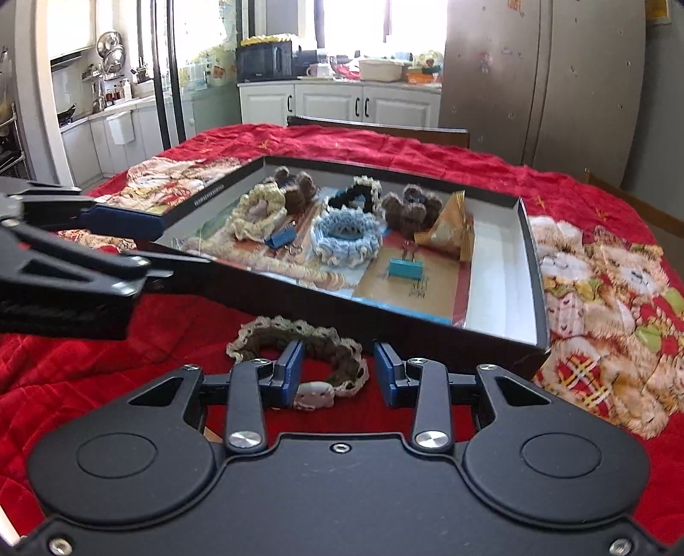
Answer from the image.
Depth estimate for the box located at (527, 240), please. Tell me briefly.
Around 24.1 cm.
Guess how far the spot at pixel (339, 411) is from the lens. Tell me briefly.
It's 16.1 cm away.
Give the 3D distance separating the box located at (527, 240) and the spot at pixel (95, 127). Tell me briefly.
About 382.7 cm.
